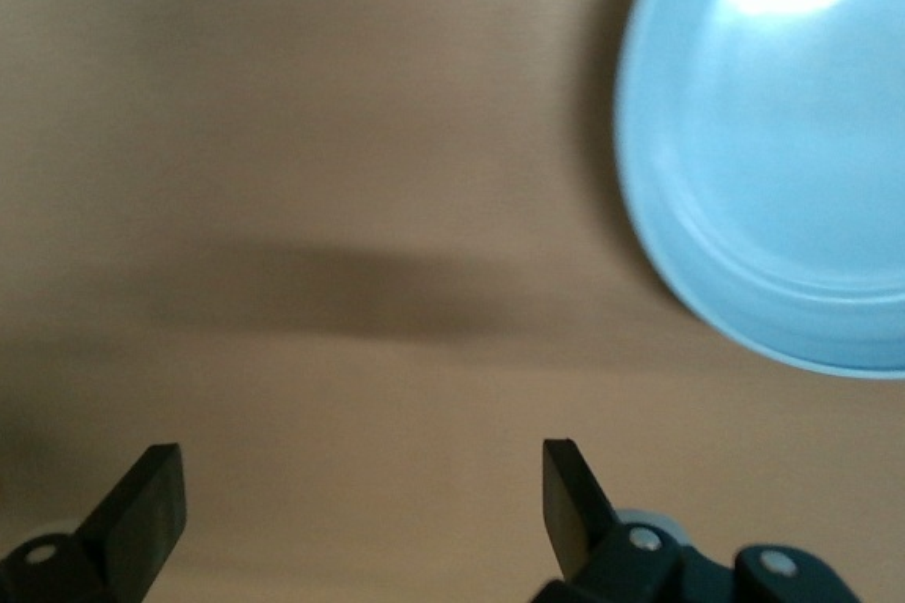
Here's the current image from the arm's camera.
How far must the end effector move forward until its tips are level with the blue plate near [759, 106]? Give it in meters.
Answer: Roughly 0.040 m.
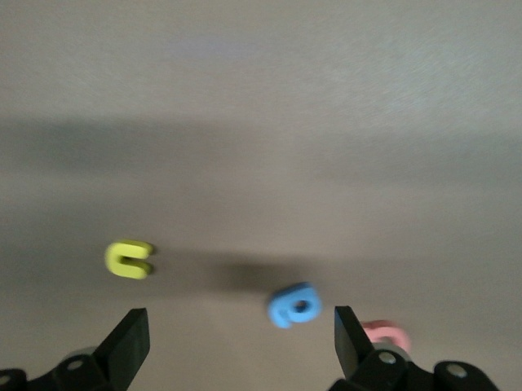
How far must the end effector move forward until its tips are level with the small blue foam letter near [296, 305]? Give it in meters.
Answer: Roughly 0.049 m.
